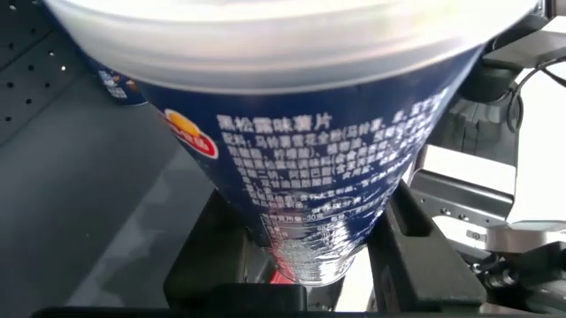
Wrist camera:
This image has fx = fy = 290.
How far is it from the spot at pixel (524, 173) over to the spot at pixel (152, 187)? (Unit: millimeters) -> It's about 531 millimeters.
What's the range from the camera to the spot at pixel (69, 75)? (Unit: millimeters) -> The depth is 301 millimeters.
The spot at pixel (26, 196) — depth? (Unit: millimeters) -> Maybe 237 millimeters.
